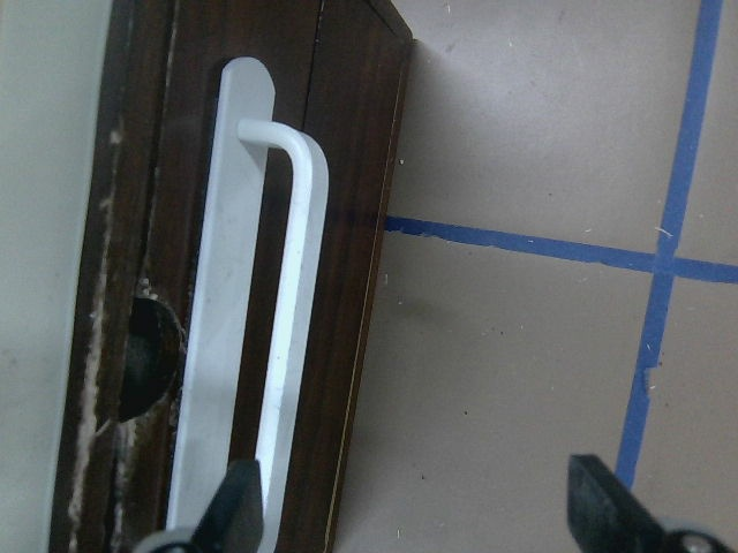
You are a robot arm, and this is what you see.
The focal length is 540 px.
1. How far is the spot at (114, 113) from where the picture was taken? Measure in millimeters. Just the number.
145
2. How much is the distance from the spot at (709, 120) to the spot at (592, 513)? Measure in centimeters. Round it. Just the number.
23
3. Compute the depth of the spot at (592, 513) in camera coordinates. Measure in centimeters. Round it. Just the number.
13
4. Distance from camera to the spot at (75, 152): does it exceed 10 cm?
yes
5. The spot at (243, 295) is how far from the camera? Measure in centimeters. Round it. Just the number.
20
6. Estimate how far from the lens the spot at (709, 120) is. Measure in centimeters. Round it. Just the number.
27
